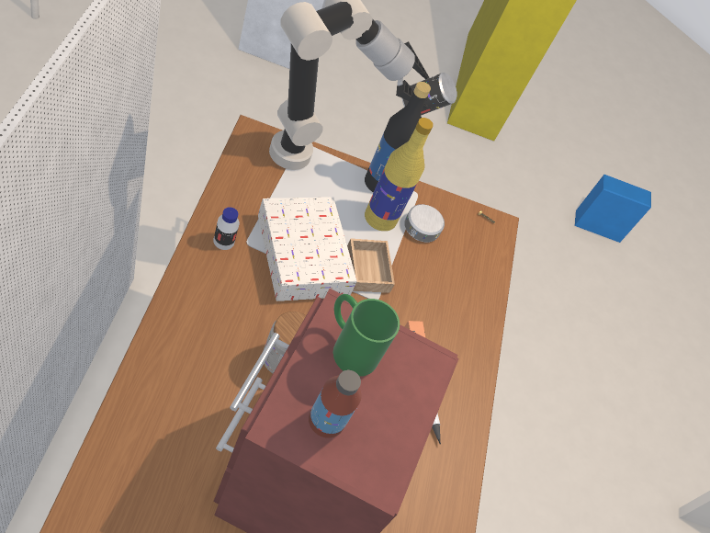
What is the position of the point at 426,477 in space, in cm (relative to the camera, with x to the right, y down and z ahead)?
(13.1, 38.6, 150.2)

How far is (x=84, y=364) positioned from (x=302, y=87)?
1.087 metres

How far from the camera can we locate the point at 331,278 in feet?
5.319

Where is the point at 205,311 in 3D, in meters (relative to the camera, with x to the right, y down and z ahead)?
(-0.287, 0.087, 1.573)

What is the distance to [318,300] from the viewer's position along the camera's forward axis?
128.0 cm

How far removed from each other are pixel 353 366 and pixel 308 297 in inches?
18.63

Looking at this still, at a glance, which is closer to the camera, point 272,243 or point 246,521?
point 246,521

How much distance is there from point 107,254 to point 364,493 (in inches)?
46.85

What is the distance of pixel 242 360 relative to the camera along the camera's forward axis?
60.48 inches

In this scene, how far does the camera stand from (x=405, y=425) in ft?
3.880

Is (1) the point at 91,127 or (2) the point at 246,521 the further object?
(1) the point at 91,127

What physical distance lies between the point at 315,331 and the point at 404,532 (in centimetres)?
44.1

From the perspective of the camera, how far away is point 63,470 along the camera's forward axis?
216.3cm

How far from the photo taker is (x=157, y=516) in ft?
4.378

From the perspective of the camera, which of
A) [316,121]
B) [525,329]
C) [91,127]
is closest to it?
[91,127]

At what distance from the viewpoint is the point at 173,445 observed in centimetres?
140.9

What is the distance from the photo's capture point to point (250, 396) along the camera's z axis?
1.401m

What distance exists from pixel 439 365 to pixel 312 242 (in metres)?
0.499

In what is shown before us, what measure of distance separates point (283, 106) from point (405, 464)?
2.947 feet

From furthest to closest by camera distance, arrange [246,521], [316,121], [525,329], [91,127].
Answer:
1. [525,329]
2. [316,121]
3. [91,127]
4. [246,521]

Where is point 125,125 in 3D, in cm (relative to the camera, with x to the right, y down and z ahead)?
(-50.0, -30.7, 178.9)

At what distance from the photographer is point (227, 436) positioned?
1350 millimetres

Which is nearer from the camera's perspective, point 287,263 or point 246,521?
point 246,521
